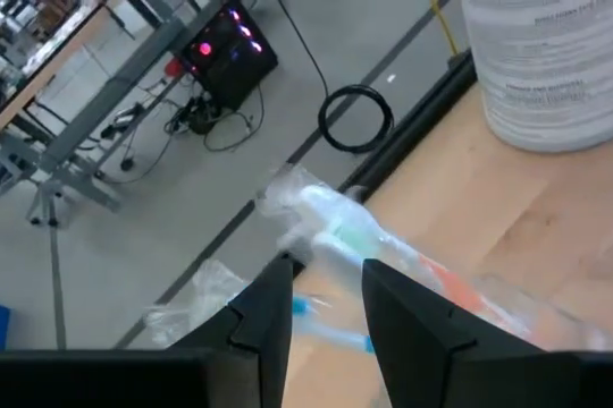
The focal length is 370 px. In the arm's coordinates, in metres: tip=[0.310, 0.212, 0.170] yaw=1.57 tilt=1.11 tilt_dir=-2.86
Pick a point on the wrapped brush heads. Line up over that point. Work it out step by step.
Wrapped brush heads: pixel (321, 221)
Going straight down, the gripper lands at: (444, 395)
Offset right in the image ≈ -0.002 m
Offset up in the image ≈ 0.022 m
Image right, in the arm's axes = (cos(yaw), sin(yaw)) = (cos(1.57), sin(1.57)) = (0.001, 1.000)
Image up, in the arm's axes = (-sin(yaw), cos(yaw)) = (-1.000, 0.001)
Move = offset right × image right + offset up × image up = -0.002 × (0.001, 1.000) + 0.022 × (-1.000, 0.001) = (-0.022, -0.002) m
Goal = tip + move = (0.310, 0.212) + (-0.022, -0.002) = (0.288, 0.210) m
Length of the move = √((-0.022)² + (-0.002)²) = 0.022 m
Already lined up (within 0.02 m)? 0.022 ≥ 0.02, so no
